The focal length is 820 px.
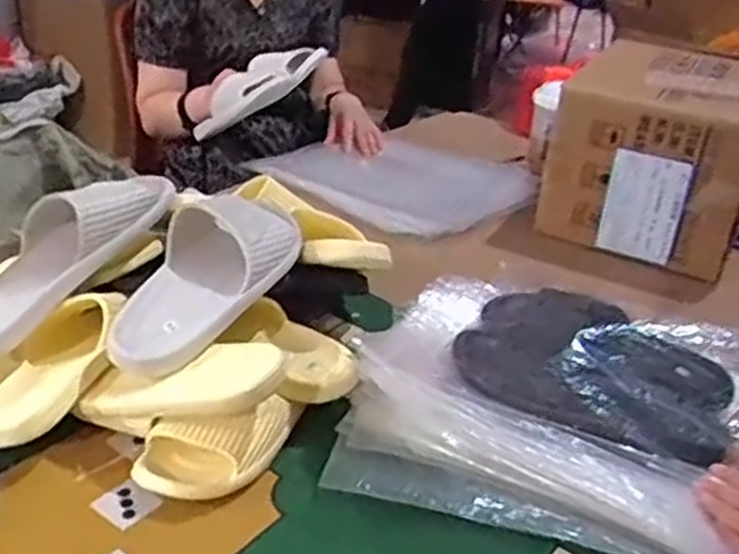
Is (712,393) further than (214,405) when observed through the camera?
Yes

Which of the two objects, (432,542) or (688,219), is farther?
(688,219)

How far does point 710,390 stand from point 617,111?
0.472 m

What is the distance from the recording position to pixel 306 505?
0.696 m

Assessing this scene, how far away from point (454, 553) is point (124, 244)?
1.481ft

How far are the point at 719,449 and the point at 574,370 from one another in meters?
0.150

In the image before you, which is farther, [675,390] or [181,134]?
[181,134]

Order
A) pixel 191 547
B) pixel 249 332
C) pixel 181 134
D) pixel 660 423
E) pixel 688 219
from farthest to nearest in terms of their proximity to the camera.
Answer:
1. pixel 181 134
2. pixel 688 219
3. pixel 249 332
4. pixel 660 423
5. pixel 191 547

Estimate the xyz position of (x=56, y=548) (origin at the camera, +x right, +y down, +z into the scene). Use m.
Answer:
(-0.249, 0.216, 0.673)

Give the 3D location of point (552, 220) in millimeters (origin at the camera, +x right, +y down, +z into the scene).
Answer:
(281, -86, 1237)

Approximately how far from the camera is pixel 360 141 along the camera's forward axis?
4.993 feet

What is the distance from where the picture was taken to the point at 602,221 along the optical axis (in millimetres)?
1212

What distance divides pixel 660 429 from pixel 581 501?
11.2 cm

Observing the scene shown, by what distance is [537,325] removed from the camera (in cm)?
86.0

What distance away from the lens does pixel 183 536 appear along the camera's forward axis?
69.2 cm

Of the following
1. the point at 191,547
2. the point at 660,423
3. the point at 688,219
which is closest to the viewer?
the point at 191,547

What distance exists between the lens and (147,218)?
0.868 m

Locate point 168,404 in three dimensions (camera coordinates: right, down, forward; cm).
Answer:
(-17.2, 11.0, 71.9)

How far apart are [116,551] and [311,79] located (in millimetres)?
1184

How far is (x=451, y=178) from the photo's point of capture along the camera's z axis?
1437 mm

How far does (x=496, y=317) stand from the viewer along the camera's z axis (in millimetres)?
908

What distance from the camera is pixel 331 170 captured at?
54.13 inches

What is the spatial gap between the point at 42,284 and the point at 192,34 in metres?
0.882
